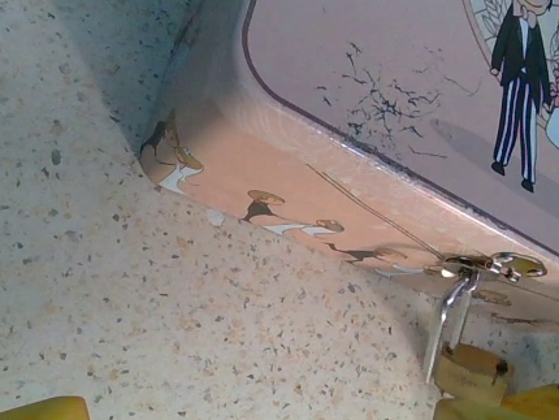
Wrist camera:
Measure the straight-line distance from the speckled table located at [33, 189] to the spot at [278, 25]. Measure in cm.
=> approximately 10.2 centimetres
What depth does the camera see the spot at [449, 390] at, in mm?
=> approximately 233 millimetres
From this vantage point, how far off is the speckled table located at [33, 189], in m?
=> approximately 0.169 metres
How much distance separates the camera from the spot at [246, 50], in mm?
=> approximately 121 millimetres
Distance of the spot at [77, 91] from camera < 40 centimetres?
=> yes
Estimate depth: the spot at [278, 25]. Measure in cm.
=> approximately 12.7 centimetres
